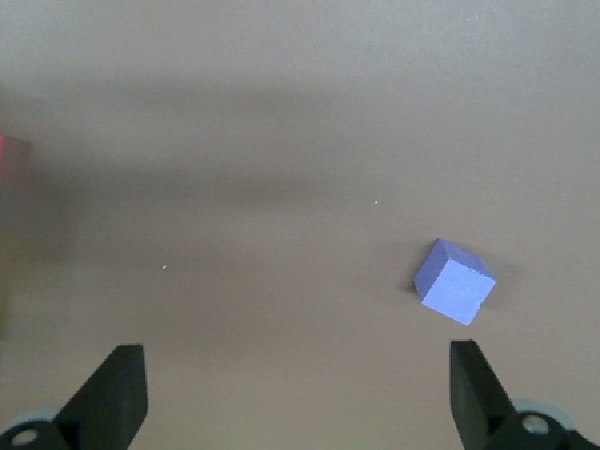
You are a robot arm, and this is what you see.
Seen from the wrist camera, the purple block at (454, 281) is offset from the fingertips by 14.0 cm to the right.
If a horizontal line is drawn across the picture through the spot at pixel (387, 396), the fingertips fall above it.
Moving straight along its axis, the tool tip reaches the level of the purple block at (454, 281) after 36.4 cm.
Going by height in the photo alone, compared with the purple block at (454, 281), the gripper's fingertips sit lower.
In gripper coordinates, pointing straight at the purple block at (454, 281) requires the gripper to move down.
